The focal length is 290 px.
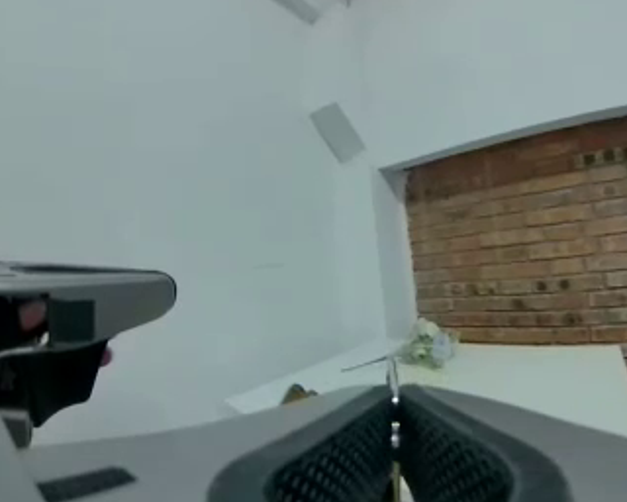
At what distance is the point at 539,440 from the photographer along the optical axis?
0.172 ft

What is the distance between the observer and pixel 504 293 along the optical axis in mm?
890

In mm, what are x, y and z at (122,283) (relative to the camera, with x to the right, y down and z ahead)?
(-97, 16, 145)

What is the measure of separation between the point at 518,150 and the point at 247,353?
111.3 cm

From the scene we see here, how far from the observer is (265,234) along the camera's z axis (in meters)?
0.94

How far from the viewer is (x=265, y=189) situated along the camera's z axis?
0.95 metres

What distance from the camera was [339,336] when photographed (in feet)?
3.60

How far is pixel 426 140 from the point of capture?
0.96 m

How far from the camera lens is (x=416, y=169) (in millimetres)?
1158

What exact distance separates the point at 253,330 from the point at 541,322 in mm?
934

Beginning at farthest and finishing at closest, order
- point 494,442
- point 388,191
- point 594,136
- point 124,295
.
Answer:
point 388,191 > point 594,136 > point 124,295 > point 494,442

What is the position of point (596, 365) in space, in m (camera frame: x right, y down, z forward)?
(0.601, 0.270, 0.436)

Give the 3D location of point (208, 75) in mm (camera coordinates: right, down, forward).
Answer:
(-341, -521, 833)

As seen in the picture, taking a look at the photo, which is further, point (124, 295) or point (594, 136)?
point (594, 136)

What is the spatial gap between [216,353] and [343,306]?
0.51 m

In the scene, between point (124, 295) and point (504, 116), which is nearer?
point (124, 295)

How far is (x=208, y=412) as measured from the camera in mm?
739

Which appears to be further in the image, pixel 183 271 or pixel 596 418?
pixel 183 271

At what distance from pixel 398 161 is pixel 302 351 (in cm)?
76.6

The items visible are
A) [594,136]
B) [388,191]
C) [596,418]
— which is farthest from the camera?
[388,191]

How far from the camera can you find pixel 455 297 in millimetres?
1034

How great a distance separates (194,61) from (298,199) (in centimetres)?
54.8

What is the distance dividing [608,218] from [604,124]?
0.32m
